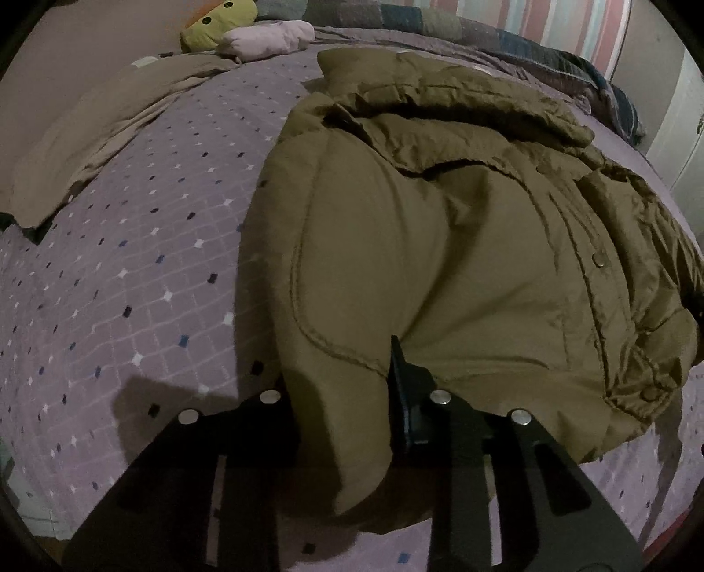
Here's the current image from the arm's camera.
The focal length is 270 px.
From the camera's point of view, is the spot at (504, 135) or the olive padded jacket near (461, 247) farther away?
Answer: the spot at (504, 135)
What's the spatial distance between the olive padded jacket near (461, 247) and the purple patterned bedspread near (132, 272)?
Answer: 0.240 meters
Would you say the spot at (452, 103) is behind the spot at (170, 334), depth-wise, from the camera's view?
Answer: yes
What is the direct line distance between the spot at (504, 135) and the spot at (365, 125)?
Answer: 0.196 meters
